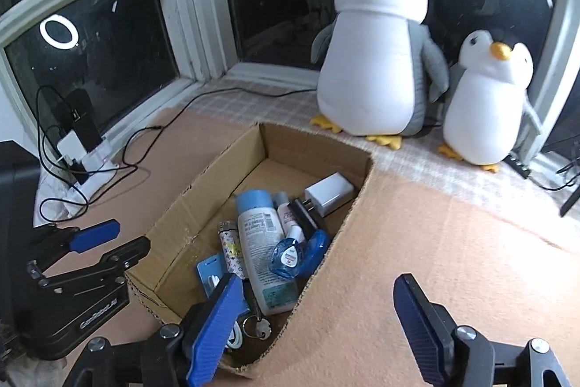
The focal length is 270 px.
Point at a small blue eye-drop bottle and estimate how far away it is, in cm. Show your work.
Position in the image: (287, 255)
Edge pixels: (275, 247), (302, 255)
Apparent span = sqrt((302 - 275)^2 + (255 - 247)^2) = 28 px
Physical span ≈ 2.7 cm
Depth = focal length * physical span / apparent span = 270 * 2.7 / 28 = 26.0 cm
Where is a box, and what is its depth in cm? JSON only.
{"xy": [275, 158], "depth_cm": 38.1}
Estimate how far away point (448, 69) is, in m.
0.335
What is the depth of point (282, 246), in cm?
25.7
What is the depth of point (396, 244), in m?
0.300
